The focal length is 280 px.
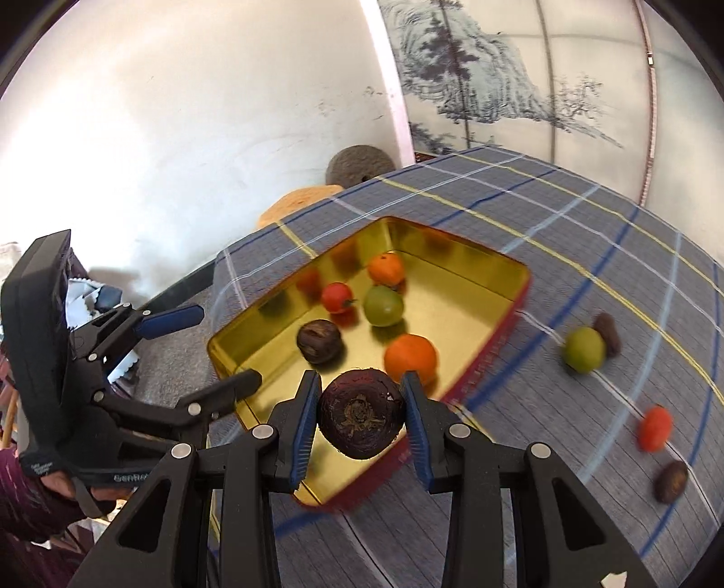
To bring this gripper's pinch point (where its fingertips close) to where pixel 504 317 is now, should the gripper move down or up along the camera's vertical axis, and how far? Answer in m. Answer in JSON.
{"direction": "up", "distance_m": 0.030}

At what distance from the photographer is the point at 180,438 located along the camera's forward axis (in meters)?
0.101

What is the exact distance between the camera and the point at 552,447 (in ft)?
0.465

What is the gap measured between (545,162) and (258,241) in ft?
2.101

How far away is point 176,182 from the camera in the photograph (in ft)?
3.913

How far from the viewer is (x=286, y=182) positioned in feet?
4.916

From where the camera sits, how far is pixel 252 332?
252mm

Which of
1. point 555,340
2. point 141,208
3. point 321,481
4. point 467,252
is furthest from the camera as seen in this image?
point 141,208

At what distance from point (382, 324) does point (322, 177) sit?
1582 millimetres

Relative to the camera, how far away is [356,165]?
59.65 inches

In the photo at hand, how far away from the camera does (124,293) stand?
1359 mm

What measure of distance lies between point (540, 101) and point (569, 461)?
1.219m

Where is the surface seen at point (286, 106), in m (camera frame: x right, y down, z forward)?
(-0.412, -1.126, 1.214)

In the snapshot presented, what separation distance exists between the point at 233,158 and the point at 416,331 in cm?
153.7

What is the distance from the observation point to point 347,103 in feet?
4.386

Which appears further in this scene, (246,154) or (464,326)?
(246,154)

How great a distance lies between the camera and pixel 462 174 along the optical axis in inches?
18.45

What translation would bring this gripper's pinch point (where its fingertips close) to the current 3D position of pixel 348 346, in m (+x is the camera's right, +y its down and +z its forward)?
(-0.011, -0.003, 0.119)

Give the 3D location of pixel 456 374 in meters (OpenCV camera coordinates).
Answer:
(0.075, 0.051, 0.205)

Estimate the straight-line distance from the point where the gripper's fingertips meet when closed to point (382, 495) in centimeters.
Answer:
9.0

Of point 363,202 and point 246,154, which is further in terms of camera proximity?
point 246,154

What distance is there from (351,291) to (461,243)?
11.4cm

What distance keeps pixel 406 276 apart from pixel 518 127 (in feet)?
3.732

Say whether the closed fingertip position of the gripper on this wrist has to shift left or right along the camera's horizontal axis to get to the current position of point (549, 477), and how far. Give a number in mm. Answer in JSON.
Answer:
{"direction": "right", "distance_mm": 48}

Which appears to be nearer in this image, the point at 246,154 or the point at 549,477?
the point at 549,477

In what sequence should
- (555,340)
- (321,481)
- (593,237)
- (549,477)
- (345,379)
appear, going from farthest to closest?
(593,237), (555,340), (321,481), (345,379), (549,477)

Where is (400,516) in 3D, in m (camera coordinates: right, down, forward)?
(0.026, 0.132, 0.140)
